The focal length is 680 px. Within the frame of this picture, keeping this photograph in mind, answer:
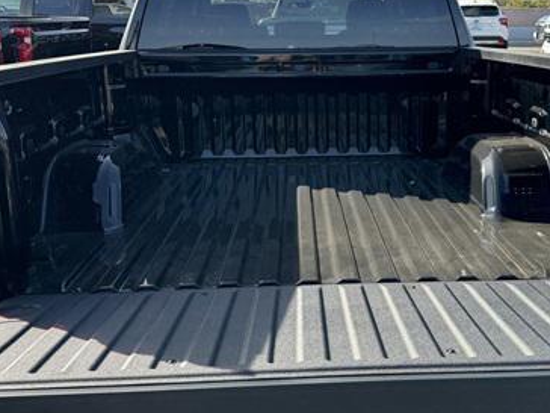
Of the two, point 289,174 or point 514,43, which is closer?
point 289,174

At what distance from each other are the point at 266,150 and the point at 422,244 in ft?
4.98

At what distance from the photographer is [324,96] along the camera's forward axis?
4166mm

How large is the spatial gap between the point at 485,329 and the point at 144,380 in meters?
1.01

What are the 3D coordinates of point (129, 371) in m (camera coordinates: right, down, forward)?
(-0.39, 0.44, 1.92)

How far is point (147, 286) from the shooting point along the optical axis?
260 centimetres

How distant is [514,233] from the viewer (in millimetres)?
2946

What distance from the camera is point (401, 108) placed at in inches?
165

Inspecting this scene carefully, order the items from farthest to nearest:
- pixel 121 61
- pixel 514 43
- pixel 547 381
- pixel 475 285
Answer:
1. pixel 514 43
2. pixel 121 61
3. pixel 475 285
4. pixel 547 381

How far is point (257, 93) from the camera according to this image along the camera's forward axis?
4134 mm

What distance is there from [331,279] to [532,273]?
0.77 metres

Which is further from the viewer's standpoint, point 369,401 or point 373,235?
point 373,235

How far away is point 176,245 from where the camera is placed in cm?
302

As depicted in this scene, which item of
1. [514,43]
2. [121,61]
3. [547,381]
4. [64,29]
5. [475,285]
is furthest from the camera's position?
[514,43]

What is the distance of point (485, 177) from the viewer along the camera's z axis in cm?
322

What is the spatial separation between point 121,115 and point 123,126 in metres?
0.06

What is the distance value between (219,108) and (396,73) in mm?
1087

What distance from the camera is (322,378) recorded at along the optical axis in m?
1.81

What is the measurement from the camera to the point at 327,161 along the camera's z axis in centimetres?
415

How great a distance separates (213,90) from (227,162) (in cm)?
44

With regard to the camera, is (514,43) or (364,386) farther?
(514,43)

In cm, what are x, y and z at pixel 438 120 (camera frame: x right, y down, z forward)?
(102, -53, 416)

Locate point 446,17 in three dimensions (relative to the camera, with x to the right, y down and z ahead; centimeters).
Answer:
(103, -114, 401)
